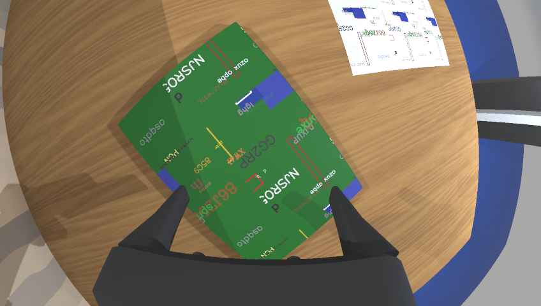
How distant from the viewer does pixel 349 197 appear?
19.9cm

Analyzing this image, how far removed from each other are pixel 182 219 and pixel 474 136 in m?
0.488

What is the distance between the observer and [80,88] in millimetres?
141

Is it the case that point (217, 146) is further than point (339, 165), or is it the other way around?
point (339, 165)

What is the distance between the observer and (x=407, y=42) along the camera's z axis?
200mm

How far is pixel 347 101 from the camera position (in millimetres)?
194

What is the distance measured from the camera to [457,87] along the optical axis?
229 mm

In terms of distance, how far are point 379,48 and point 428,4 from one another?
17.5 cm

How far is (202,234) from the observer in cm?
18.5

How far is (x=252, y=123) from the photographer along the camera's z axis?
0.171 m

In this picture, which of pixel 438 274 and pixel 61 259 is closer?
pixel 61 259

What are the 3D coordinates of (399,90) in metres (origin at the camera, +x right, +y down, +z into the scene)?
(0.153, -0.074, 0.205)

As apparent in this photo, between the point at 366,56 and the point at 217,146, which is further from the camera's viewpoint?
the point at 366,56

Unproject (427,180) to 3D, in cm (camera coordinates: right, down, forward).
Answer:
(22.4, 4.0, 23.4)

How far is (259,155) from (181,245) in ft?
0.403

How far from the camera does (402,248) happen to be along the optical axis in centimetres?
24.4

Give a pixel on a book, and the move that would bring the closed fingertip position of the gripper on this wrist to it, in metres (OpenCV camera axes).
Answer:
[240, 147], offset (-0.017, -0.030, 0.048)

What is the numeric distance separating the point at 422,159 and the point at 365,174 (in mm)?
102
